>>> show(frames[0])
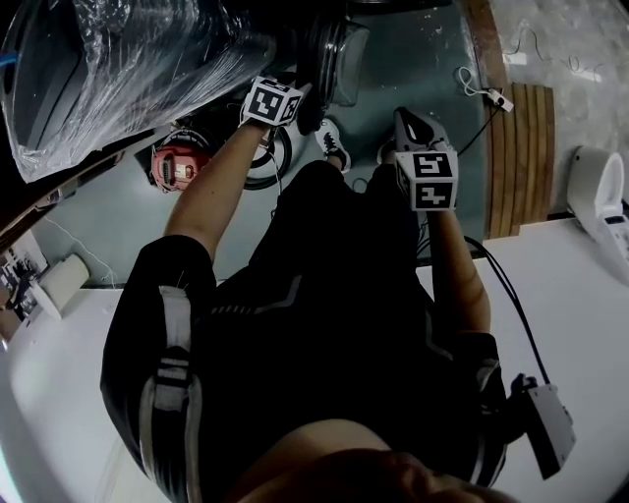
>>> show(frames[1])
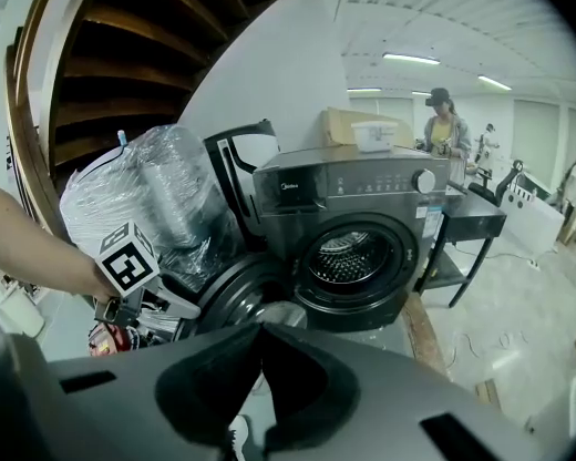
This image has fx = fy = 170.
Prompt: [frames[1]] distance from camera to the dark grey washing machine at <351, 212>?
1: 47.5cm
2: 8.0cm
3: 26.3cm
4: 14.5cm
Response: 1

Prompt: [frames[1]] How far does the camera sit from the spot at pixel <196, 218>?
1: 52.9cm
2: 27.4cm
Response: 1

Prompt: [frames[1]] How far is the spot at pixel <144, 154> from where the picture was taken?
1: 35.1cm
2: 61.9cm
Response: 1

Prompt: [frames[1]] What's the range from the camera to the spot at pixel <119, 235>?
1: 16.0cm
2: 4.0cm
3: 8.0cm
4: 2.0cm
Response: 1

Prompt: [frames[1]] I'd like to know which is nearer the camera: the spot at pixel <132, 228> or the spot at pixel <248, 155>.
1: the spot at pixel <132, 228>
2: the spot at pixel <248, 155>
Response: 1

